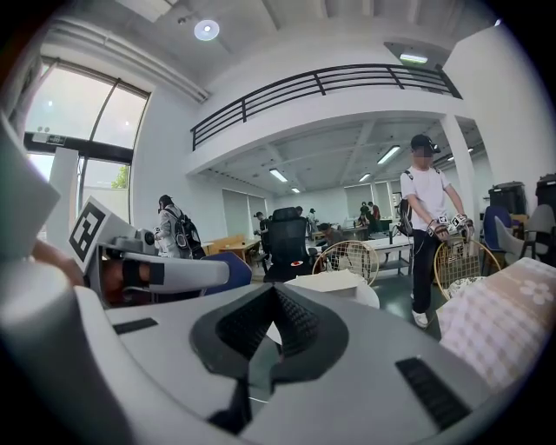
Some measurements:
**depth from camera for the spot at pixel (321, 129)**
219.7 cm.

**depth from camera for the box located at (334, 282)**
46.9 cm.

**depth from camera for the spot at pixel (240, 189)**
457.1 cm.

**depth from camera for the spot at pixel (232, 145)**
211.1 cm.

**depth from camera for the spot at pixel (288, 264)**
155.9 cm.

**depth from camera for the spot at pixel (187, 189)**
264.2 cm.

